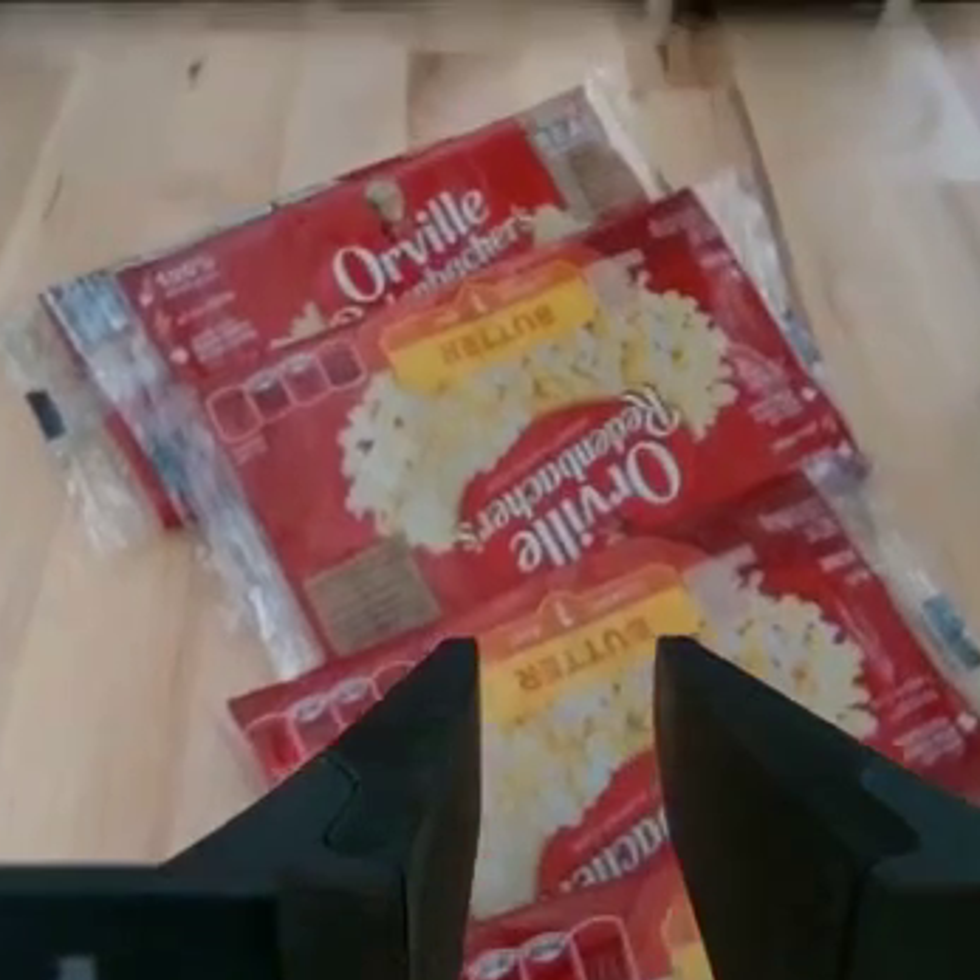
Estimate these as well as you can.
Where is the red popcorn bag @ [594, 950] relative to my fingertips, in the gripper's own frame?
right 9 mm, down 83 mm, forward 36 mm
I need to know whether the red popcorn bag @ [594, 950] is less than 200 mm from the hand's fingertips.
yes
